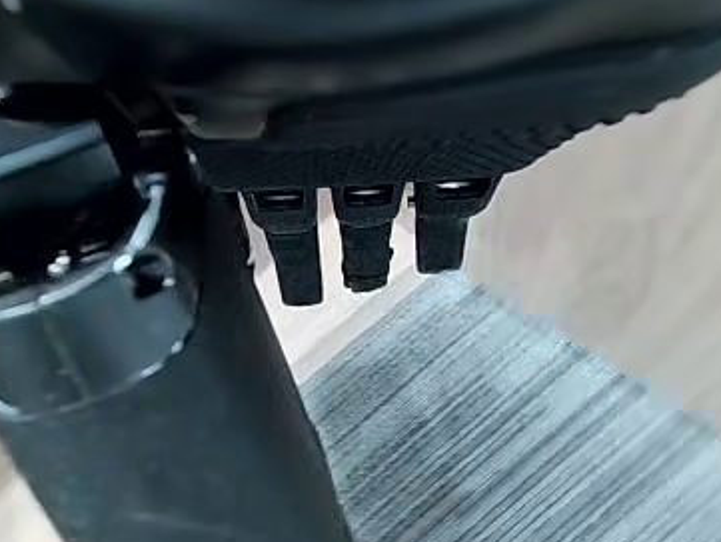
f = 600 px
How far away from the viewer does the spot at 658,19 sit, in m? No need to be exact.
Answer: 0.05 m.
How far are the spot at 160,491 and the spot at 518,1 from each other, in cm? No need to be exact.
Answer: 6 cm.
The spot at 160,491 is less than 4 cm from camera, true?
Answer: No.
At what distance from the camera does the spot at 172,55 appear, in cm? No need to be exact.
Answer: 5 cm.
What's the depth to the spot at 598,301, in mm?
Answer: 526 mm.
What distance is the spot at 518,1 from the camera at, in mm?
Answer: 49 mm.
